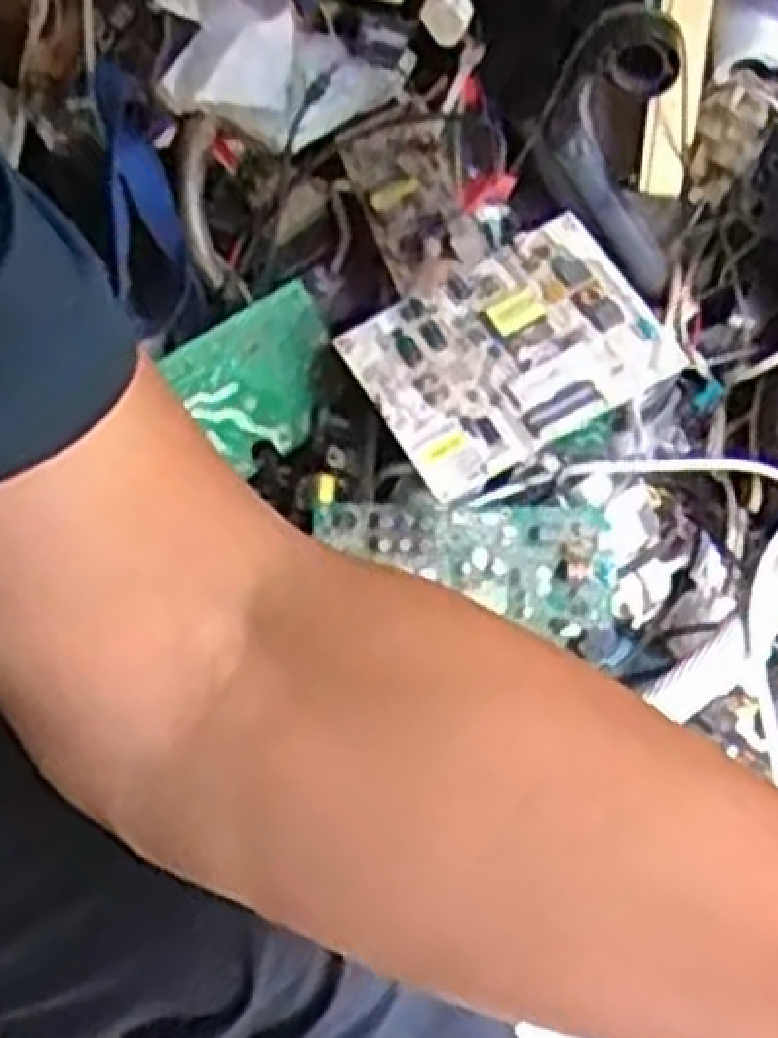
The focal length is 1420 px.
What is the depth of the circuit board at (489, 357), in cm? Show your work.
Opposite edges: (387, 427), (629, 285)
True size ~ 19.0 cm
Size in pixels = sqrt((629 - 387)**2 + (427 - 285)**2) = 281 px
Distance from the camera = focal length * true size / size in pixels = 1420 * 19.0 / 281 = 96.0 cm
